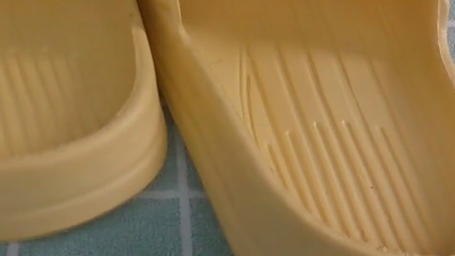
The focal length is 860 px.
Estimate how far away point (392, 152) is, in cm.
25.4
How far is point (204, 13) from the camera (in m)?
0.29
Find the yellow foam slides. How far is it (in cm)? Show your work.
Location: (154, 33)
Opposite edges: (166, 98), (448, 23)
Size in the image = √((448 − 166)² + (98 − 23)²) = 292 px
Real size ≈ 9.6 cm
Depth = focal length × real size / size in the image = 860 × 9.6 / 292 = 28.3 cm
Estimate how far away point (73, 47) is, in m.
0.26
